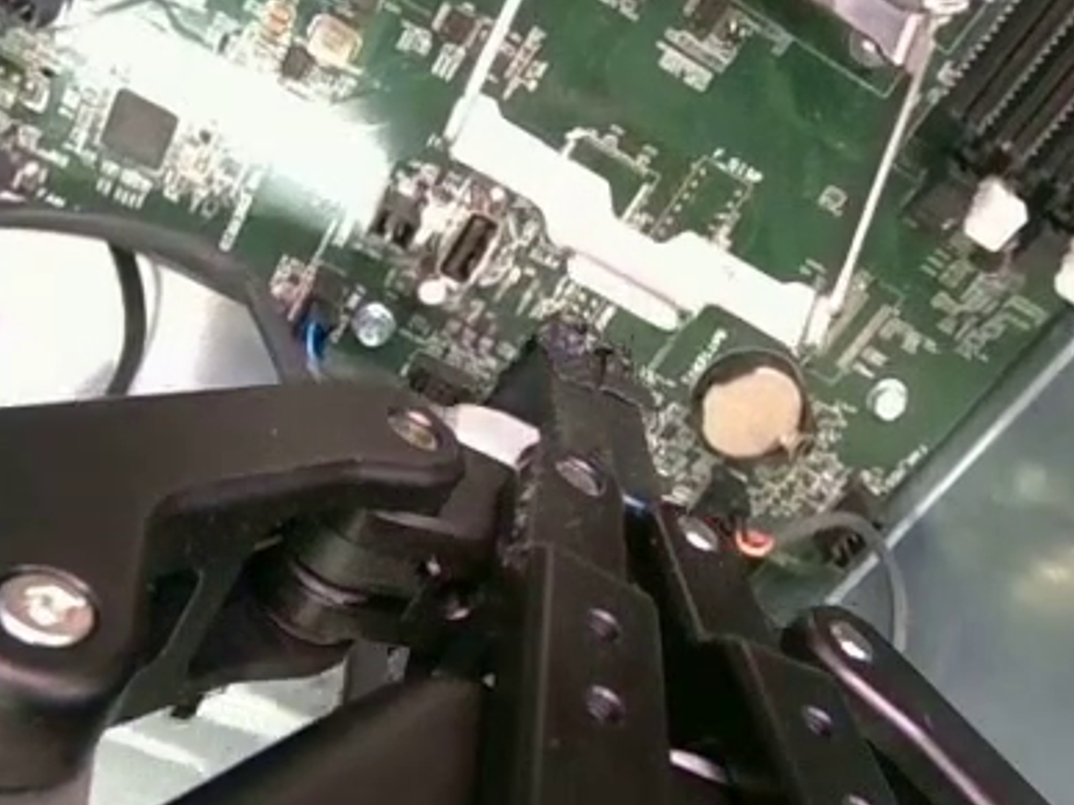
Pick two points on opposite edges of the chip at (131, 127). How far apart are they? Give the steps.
Real size ≈ 1.1 cm
Opposite edges: (108, 116), (170, 147)
Apparent size = √((170 − 108)² + (147 − 116)²) = 69 px
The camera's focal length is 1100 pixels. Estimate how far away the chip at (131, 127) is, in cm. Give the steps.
Depth = focal length × real size / apparent size = 1100 × 1.1 / 69 = 17.5 cm
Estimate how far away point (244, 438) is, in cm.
9.8
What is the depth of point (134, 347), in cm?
21.4
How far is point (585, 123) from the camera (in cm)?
18.7
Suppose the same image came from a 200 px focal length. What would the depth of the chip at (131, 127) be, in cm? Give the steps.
Depth = focal length × real size / apparent size = 200 × 1.1 / 69 = 3.2 cm
